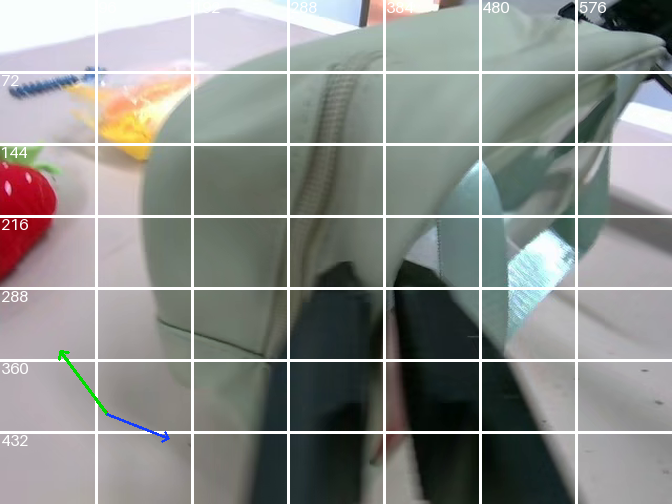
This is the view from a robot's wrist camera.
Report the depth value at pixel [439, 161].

Estimated at 8 cm.

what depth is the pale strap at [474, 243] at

Around 11 cm.

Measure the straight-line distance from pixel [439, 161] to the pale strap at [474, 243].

That's roughly 4 cm.

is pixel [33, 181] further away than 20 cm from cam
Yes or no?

Yes

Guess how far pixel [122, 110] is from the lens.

The camera is 31 cm from pixel [122, 110].

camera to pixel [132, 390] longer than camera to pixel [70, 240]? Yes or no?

No

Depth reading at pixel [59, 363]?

It's about 20 cm away.

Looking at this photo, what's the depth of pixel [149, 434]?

It's 18 cm away.

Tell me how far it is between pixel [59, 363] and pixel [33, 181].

Best guess: 11 cm.

